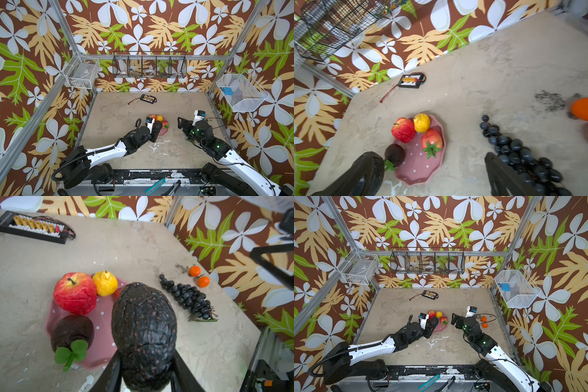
Measure the sideways offset of the red strawberry at pixel (432, 139) from the jaws.
Answer: right 0.9 cm
How far ahead of the fingertips is the red strawberry at pixel (432, 139), measured along the gripper's pointing direction?
Answer: 15.2 cm
